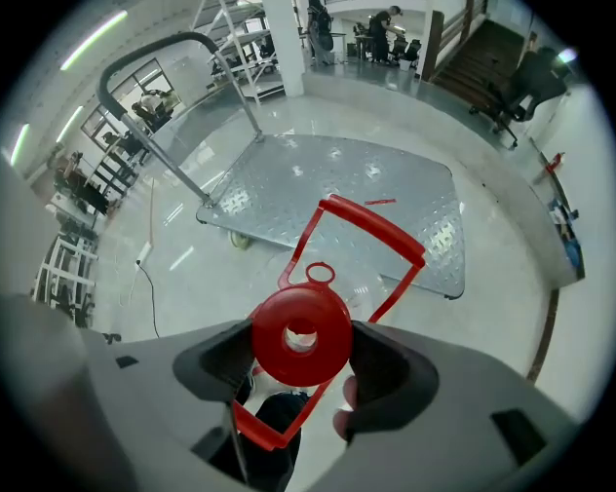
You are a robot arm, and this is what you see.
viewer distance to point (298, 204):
52 cm.
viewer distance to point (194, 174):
101 cm.
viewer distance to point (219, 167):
99 cm.
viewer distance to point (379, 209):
47 cm.
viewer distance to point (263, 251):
68 cm.
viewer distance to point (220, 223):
54 cm.
